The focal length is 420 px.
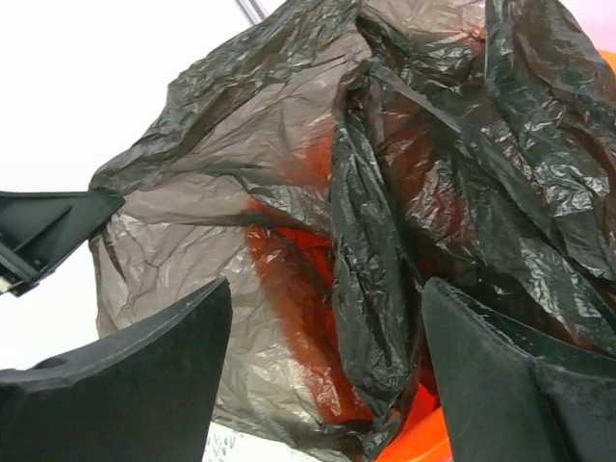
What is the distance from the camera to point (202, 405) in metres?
0.115

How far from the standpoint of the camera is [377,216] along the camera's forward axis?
159 millimetres

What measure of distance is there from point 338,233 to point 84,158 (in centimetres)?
57.5

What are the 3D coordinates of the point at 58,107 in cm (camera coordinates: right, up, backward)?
(-34.1, 16.9, -58.4)

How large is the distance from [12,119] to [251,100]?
486 millimetres

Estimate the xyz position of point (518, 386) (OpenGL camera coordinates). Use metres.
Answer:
(0.037, -0.028, -0.071)

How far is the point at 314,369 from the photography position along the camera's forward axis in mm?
242

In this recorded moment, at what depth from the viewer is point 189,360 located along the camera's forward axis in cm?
10.5

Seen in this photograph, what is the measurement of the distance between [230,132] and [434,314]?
16.9 cm

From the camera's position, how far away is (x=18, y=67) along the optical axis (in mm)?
547

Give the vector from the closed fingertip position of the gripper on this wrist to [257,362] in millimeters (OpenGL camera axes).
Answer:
(-37, -59, -100)

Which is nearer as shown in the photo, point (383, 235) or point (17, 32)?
point (383, 235)

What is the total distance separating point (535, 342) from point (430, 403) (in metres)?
0.160

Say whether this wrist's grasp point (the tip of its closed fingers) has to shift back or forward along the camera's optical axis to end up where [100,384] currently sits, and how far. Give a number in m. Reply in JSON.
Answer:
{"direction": "back", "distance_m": 0.083}

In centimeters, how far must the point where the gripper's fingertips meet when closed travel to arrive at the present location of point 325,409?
10.8

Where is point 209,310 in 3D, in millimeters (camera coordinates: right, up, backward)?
(-28, -23, -122)

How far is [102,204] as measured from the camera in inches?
12.53

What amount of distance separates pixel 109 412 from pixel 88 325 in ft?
2.319

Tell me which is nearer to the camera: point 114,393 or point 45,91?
point 114,393

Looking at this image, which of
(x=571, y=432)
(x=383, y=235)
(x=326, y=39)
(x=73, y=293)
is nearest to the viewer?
(x=571, y=432)

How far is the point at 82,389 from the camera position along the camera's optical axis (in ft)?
0.202

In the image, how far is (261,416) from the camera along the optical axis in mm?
235

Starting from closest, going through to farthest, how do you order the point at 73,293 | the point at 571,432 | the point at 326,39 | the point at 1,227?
the point at 571,432, the point at 326,39, the point at 1,227, the point at 73,293

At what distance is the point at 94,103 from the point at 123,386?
0.638 meters

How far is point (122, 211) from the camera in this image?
0.325m

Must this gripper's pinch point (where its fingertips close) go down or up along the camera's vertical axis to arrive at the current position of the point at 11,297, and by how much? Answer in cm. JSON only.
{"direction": "down", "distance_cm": 7.6}
